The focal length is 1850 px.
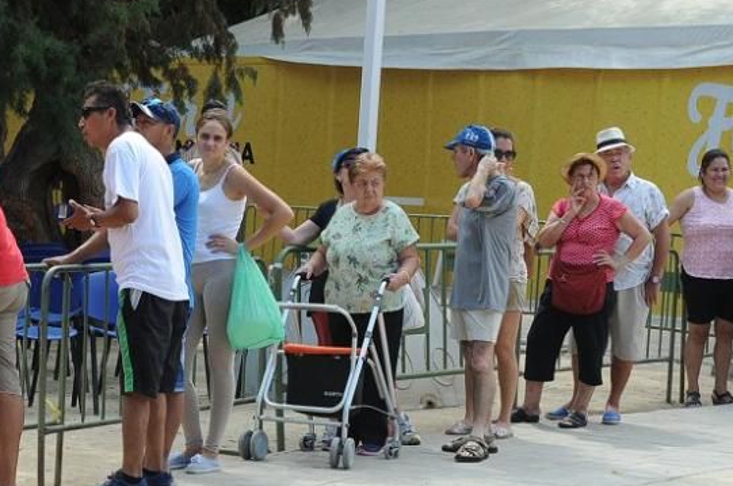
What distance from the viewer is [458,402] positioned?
12.5 meters

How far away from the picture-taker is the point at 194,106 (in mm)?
23389

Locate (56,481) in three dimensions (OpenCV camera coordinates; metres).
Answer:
(-1.51, 1.16, 9.00)

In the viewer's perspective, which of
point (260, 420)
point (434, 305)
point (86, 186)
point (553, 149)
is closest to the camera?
point (260, 420)

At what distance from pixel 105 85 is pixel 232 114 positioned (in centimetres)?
1598

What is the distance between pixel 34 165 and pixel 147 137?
8.81 m

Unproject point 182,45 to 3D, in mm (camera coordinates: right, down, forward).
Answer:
(-1805, -1938, 18175)

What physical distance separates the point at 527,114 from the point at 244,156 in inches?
185

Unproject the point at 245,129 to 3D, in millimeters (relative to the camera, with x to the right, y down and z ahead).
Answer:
(-1595, -1504, 24512)

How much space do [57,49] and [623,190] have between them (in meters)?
5.80

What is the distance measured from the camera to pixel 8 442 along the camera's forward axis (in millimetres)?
7785

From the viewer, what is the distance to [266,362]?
11.0m

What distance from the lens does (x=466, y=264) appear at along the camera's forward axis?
412 inches

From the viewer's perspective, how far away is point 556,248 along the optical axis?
11599 mm

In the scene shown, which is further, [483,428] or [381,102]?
[381,102]

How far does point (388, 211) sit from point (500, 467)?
151 centimetres

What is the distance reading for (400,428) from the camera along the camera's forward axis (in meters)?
10.5

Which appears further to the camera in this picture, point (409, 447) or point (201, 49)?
point (201, 49)

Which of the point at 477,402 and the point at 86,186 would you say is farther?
the point at 86,186

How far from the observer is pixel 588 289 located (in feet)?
37.3

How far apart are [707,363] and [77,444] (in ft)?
21.2

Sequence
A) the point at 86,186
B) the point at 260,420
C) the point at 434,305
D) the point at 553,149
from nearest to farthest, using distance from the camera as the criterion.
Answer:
the point at 260,420 → the point at 434,305 → the point at 86,186 → the point at 553,149

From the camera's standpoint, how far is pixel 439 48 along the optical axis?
71.7ft
